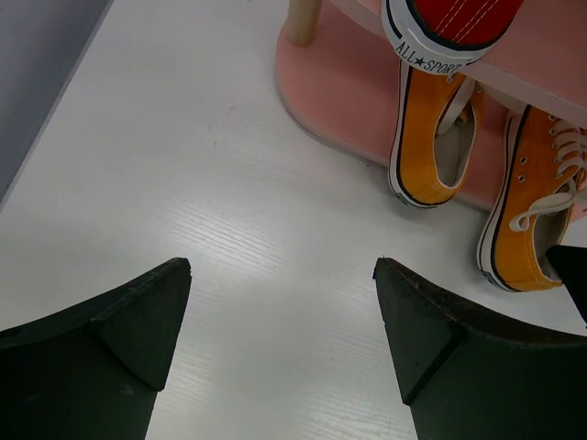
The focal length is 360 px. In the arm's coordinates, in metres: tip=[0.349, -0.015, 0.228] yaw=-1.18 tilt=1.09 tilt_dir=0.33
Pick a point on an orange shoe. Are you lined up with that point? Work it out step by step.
Orange shoe: at (441, 107)
Spot straight below the gripper: (264, 284)
Error right in the picture ~ 0.148 m
Error up in the picture ~ 0.147 m
Picture right, in the arm's axes = (cos(yaw), sin(yaw)) = (cos(-1.18), sin(-1.18)) = (0.381, -0.925)
Picture up, in the arm's axes = (-sin(yaw), cos(yaw)) = (0.925, 0.381)
Move = error right * picture right + error up * picture up = 0.148 * (0.381, -0.925) + 0.147 * (0.925, 0.381) = (0.192, -0.081) m
Target = tip + move = (0.349, -0.015) + (0.192, -0.081) = (0.541, -0.096) m
Length of the move = sqrt(0.192**2 + (-0.081)**2) = 0.208 m
Lined up (within 0.02 m)? 0.208 >= 0.02, so no
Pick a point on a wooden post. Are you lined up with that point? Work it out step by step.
Wooden post: at (304, 31)
Spot straight below the gripper: (264, 284)
Error right in the picture ~ 0.034 m
Error up in the picture ~ 0.241 m
Picture right, in the arm's axes = (cos(yaw), sin(yaw)) = (cos(-1.18), sin(-1.18)) = (0.381, -0.925)
Picture up, in the arm's axes = (-sin(yaw), cos(yaw)) = (0.925, 0.381)
Move = error right * picture right + error up * picture up = 0.034 * (0.381, -0.925) + 0.241 * (0.925, 0.381) = (0.236, 0.060) m
Target = tip + move = (0.349, -0.015) + (0.236, 0.060) = (0.585, 0.045) m
Length of the move = sqrt(0.236**2 + 0.060**2) = 0.244 m
Lined up (within 0.02 m)? 0.244 >= 0.02, so no
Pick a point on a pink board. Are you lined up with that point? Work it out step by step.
Pink board: at (337, 82)
Spot straight below the gripper: (264, 284)
Error right in the picture ~ 0.072 m
Error up in the picture ~ 0.203 m
Picture right, in the arm's axes = (cos(yaw), sin(yaw)) = (cos(-1.18), sin(-1.18)) = (0.381, -0.925)
Picture up, in the arm's axes = (-sin(yaw), cos(yaw)) = (0.925, 0.381)
Move = error right * picture right + error up * picture up = 0.072 * (0.381, -0.925) + 0.203 * (0.925, 0.381) = (0.215, 0.011) m
Target = tip + move = (0.349, -0.015) + (0.215, 0.011) = (0.564, -0.004) m
Length of the move = sqrt(0.215**2 + 0.011**2) = 0.215 m
Lined up (within 0.02 m)? 0.215 >= 0.02, so no
